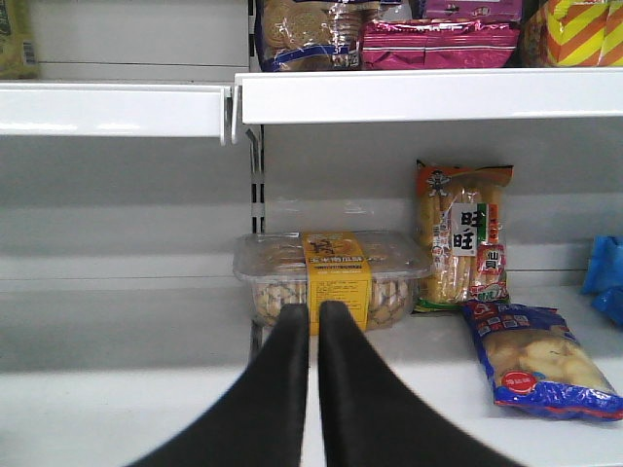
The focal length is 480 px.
Operator: Distance, please: fingertips to the shelf lip @ (500, 92).
[a] 15.2 cm [b] 24.1 cm
Robot: [b] 24.1 cm
